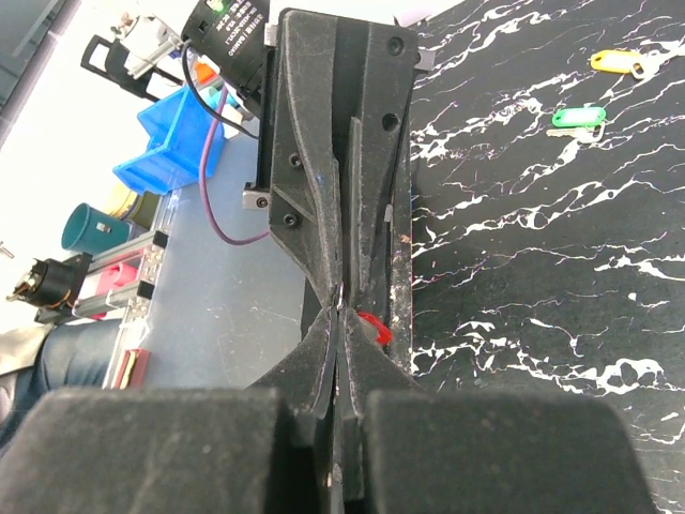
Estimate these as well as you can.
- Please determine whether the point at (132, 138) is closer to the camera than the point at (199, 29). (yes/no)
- No.
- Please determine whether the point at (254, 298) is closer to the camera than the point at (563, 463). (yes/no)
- No.
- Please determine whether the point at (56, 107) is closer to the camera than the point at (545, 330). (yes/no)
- No.
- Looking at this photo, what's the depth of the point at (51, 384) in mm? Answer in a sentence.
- I'd estimate 857 mm.
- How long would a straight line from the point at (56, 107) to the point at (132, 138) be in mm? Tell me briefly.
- Roughly 371 mm.
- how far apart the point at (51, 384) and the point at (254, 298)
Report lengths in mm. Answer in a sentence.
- They're about 573 mm apart.
